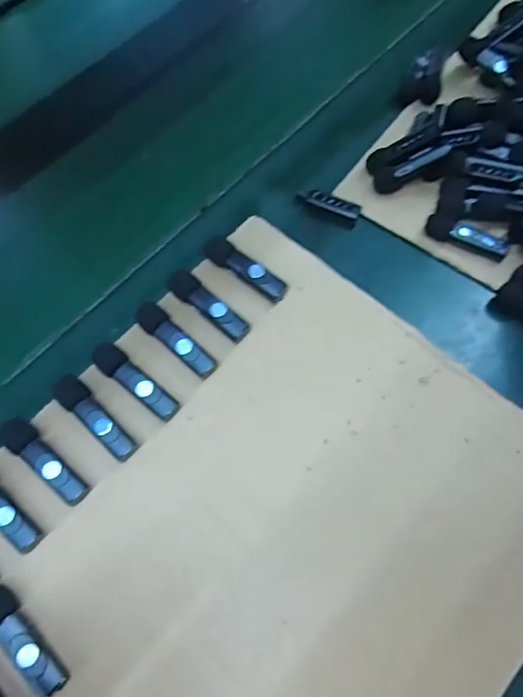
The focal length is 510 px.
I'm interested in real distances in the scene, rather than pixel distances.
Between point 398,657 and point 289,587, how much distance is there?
0.07 metres

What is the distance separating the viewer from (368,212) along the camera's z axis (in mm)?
421

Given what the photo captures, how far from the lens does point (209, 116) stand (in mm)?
494

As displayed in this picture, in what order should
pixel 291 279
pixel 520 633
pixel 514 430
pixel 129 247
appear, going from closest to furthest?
pixel 520 633 → pixel 514 430 → pixel 291 279 → pixel 129 247

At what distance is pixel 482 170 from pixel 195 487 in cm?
32.5

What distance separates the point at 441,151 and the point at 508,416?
0.688 feet

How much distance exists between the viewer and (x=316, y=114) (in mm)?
465

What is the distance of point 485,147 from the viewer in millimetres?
421

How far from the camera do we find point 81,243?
0.44 m

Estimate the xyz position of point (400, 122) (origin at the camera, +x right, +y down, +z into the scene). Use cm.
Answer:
(12.4, -20.1, 44.9)

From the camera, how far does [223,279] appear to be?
351 mm

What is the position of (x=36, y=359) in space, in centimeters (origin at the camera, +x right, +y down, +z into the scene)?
(-17.4, 0.9, 39.1)

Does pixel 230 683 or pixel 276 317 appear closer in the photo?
pixel 230 683

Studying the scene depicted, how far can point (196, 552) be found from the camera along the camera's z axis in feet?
0.96

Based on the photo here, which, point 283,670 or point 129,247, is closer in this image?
point 283,670

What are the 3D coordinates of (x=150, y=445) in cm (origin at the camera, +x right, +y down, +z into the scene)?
(-6.9, 6.0, 31.2)

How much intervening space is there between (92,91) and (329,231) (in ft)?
0.95

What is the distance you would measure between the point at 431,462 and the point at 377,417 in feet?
0.13

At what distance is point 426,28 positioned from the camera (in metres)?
0.51

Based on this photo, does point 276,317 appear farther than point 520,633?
Yes

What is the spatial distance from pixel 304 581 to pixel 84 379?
18.2cm

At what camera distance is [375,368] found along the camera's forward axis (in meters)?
0.33

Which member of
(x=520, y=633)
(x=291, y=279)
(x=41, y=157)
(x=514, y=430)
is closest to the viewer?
(x=520, y=633)
